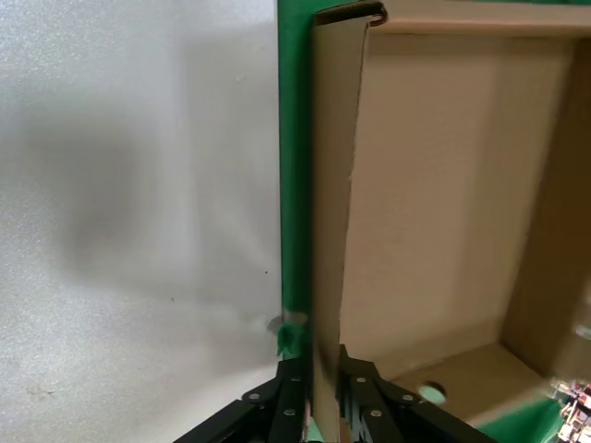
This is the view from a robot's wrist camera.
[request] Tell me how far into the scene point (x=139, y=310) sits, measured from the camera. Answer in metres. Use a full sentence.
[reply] The camera sees point (x=139, y=310) at a depth of 0.155 m.
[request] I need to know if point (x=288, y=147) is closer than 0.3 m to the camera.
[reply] yes
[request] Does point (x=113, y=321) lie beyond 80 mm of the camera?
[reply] yes
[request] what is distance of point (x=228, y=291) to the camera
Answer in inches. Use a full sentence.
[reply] In this image, the depth of point (x=228, y=291) is roughly 6.9 in.
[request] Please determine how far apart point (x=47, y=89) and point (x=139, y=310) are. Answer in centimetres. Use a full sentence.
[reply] The distance separating point (x=47, y=89) and point (x=139, y=310) is roughly 9.1 cm.
